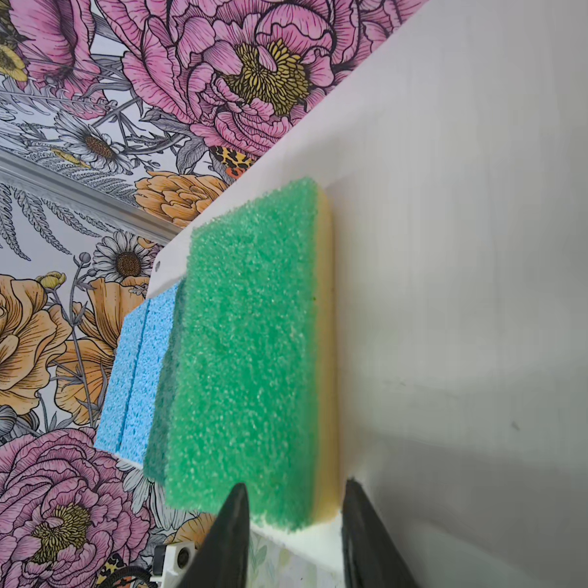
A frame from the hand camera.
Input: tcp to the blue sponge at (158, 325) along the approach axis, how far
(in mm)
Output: Approximately 161 mm.
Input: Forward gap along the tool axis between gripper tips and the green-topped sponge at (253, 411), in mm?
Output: 24 mm along the approach axis.
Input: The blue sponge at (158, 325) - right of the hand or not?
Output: No.
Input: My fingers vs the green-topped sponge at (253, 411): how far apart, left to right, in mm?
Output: Approximately 15 mm left.
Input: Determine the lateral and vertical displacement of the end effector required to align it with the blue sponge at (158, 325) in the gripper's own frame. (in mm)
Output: Go 109 mm left and 39 mm down.
